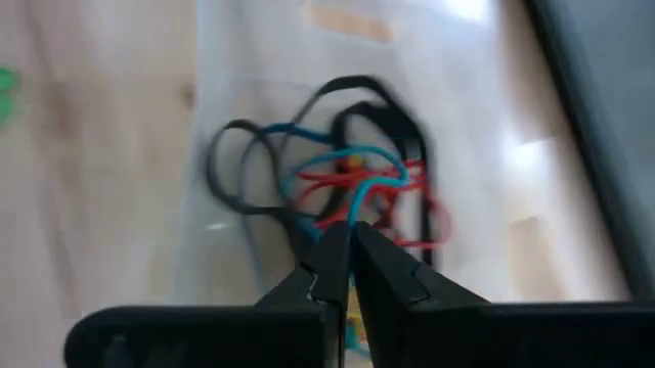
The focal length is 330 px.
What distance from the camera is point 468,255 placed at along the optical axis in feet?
0.760

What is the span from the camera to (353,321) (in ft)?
0.545

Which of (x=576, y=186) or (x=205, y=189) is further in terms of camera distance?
(x=576, y=186)

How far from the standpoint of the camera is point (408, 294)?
6.3 cm

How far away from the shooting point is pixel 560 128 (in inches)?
10.64

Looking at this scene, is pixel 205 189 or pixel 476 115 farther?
pixel 476 115

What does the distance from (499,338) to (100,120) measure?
0.215 m

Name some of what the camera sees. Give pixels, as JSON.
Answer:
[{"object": "blue rubber band", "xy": [352, 213]}]

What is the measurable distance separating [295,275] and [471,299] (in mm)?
34

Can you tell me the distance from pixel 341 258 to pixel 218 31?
190 mm

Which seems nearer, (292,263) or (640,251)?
(292,263)

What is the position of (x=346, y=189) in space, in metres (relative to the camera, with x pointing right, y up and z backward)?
(0.012, -0.004, -0.192)

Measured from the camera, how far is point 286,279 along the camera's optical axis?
66mm

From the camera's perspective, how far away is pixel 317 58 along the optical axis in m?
0.226

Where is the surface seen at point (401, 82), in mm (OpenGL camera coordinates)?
(55, 72, -240)

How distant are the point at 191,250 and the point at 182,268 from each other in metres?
0.010

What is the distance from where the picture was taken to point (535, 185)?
256mm

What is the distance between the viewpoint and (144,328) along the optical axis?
3.4cm
